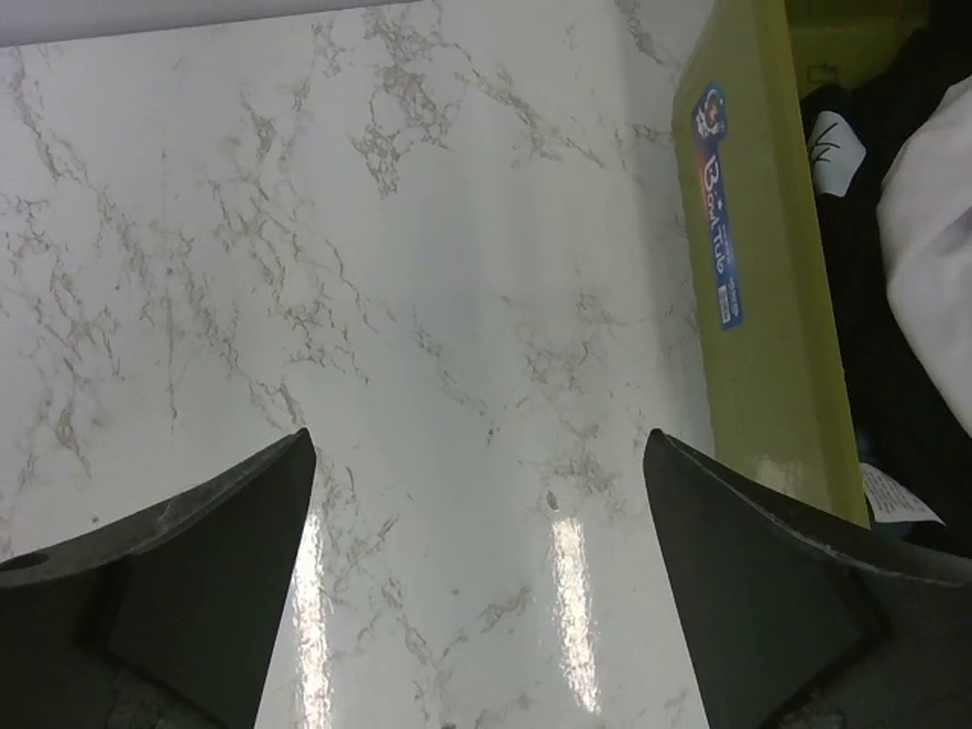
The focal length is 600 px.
(1) Which direction, right or left, gets the sticker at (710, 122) over to the white cloth at (927, 201)?
Solution: right
(2) left or right: which way must the bin at (764, 52) be moved to line up with the gripper?
Solution: left
(3) Which way does the white cloth at (927, 201) have to go in the picture to reach the bin at (764, 52)? Up or down?
Solution: up
